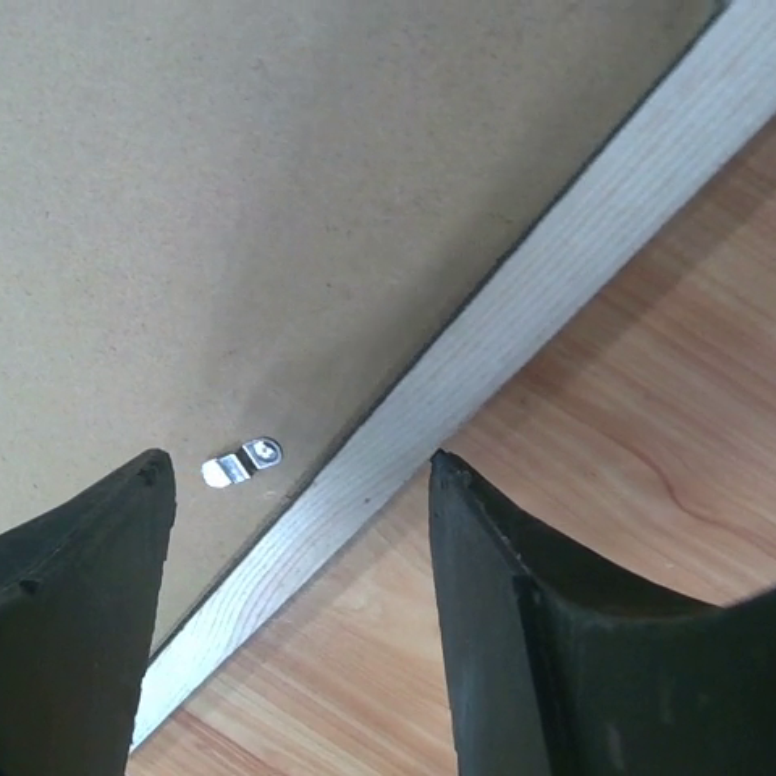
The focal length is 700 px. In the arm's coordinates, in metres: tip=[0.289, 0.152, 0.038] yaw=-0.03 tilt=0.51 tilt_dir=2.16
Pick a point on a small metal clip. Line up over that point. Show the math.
Small metal clip: at (233, 468)
Spot straight below the gripper: (326, 414)
Offset right in the image: about -0.025 m
Offset up in the image: about -0.020 m
Image right, in the arm's axes = (cos(yaw), sin(yaw)) = (cos(-0.03), sin(-0.03)) = (1.000, -0.030)
Image up, in the arm's axes = (-sin(yaw), cos(yaw)) = (0.030, 1.000)
Move = offset right * image right + offset up * image up = -0.025 * (1.000, -0.030) + (-0.020) * (0.030, 1.000) = (-0.026, -0.019) m
Goal = tip + move = (0.289, 0.152) + (-0.026, -0.019) = (0.263, 0.133) m
Distance to move = sqrt((-0.026)^2 + (-0.019)^2) = 0.032 m
Lined up already (within 0.02 m)? 0.032 >= 0.02, so no
